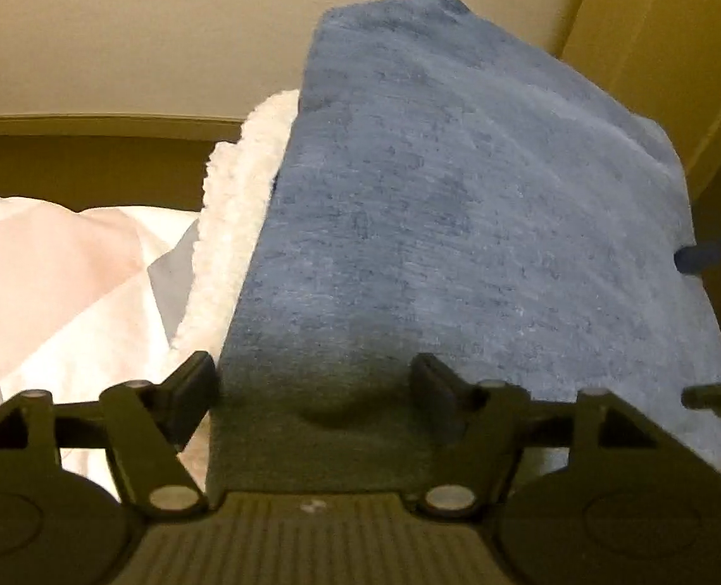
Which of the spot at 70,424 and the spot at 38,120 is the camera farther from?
The spot at 38,120 is farther.
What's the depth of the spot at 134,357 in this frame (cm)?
Roughly 26.6 centimeters from the viewpoint.
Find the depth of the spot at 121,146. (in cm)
It's about 119.2 centimeters away.
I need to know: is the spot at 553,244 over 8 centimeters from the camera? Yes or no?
yes
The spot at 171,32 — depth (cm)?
About 95.4 centimeters.
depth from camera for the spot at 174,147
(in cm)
Estimated at 122.6 centimeters.
